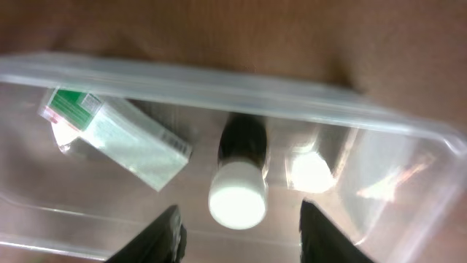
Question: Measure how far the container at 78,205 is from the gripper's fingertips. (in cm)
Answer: ~27.8 cm

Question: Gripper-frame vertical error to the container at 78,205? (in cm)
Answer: 13.3 cm down

